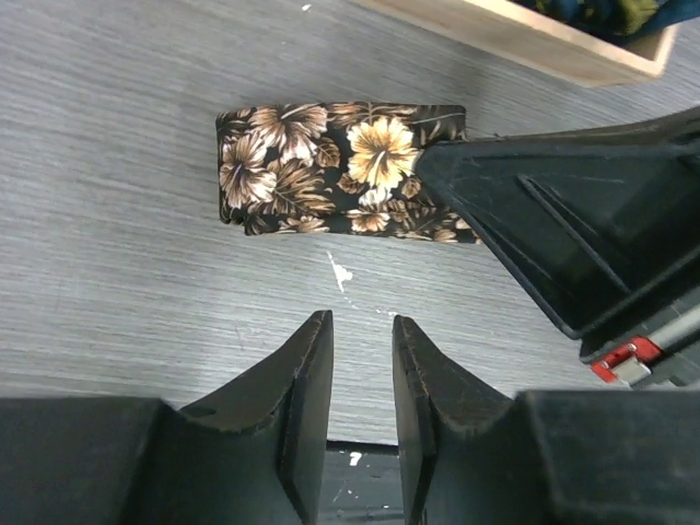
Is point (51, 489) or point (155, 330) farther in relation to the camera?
point (155, 330)

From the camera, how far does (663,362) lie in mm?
128

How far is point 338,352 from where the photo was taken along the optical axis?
0.864ft

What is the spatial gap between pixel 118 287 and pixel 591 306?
201mm

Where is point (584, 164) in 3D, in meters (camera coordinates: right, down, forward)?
(0.070, -0.029, 0.138)

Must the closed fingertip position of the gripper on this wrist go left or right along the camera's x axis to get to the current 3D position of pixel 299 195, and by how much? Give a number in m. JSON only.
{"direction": "left", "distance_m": 0.022}

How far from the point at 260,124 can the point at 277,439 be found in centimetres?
12.8

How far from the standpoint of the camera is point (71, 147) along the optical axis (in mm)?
204

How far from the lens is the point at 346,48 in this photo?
22.0cm

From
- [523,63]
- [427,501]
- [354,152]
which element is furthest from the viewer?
[523,63]

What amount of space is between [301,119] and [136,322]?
0.135 metres

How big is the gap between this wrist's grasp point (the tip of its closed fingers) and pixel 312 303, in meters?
0.105

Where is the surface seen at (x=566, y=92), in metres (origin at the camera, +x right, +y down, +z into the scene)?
(0.119, -0.093, 0.254)

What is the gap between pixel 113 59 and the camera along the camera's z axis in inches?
7.83

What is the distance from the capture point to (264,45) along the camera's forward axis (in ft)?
0.693

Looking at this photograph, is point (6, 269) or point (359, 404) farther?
point (359, 404)

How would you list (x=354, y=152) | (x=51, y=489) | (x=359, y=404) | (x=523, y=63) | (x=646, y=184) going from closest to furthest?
(x=51, y=489)
(x=646, y=184)
(x=354, y=152)
(x=523, y=63)
(x=359, y=404)

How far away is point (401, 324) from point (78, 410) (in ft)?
0.337

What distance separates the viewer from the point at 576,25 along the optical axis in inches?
7.94

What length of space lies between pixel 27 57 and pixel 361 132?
141 millimetres

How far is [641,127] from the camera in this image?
5.61 inches

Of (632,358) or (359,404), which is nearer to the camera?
(632,358)

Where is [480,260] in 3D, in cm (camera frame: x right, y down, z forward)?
(7.6, -0.1, 27.0)

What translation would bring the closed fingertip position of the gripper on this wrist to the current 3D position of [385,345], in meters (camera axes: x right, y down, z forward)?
(0.017, 0.028, 0.120)

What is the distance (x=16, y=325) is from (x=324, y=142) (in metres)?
0.168

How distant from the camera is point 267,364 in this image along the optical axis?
99 millimetres

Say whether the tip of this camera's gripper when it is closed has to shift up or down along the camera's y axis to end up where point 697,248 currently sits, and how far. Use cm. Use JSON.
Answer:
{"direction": "up", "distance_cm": 2.2}
